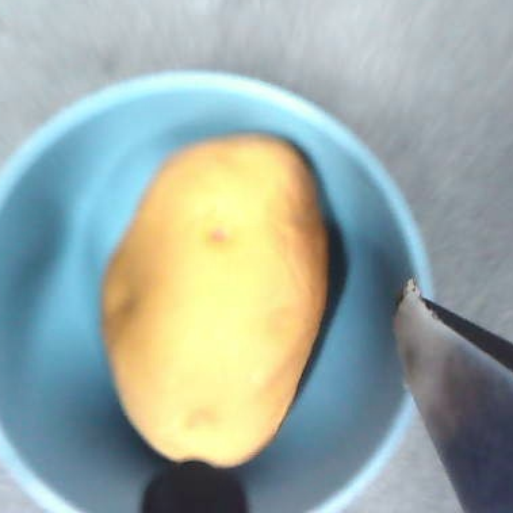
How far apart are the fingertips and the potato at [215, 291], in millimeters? 23
